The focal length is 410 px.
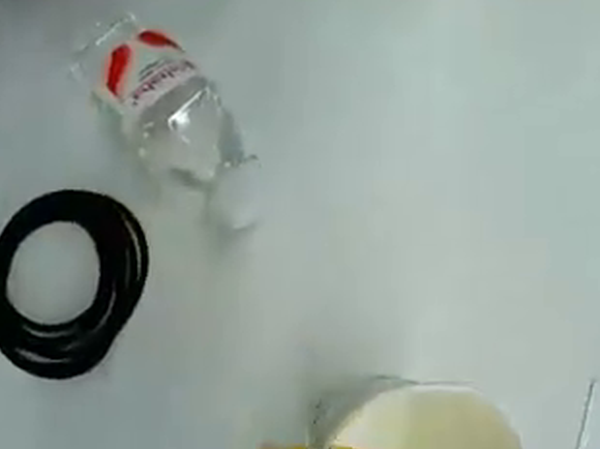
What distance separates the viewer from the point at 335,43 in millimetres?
263

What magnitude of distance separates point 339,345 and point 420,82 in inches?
7.09

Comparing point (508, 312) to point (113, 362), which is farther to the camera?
point (508, 312)

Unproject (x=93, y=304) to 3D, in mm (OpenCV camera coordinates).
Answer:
(-110, 41, 195)

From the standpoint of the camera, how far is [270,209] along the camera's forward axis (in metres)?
0.226

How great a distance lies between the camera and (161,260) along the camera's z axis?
8.40 inches

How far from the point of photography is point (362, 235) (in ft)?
0.740

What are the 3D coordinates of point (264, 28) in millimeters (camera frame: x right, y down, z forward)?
(-25, -138, 263)

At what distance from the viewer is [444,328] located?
213mm

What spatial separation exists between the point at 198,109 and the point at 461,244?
0.536 ft

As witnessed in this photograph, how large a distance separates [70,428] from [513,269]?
0.916 ft

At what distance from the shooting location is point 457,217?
233 millimetres

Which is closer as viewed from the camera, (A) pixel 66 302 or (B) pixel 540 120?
(A) pixel 66 302

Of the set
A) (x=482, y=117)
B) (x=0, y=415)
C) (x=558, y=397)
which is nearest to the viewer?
(x=0, y=415)

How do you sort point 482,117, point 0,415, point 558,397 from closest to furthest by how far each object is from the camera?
point 0,415, point 558,397, point 482,117

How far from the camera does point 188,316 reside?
20.6 cm

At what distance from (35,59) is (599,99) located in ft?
1.514

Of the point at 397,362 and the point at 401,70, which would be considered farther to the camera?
the point at 401,70

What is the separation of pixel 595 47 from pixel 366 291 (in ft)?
1.121

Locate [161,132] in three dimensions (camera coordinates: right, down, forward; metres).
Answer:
(-0.065, -0.044, 0.182)

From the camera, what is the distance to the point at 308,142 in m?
0.239

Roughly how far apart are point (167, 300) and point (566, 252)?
0.825ft

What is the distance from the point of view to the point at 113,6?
0.264 metres
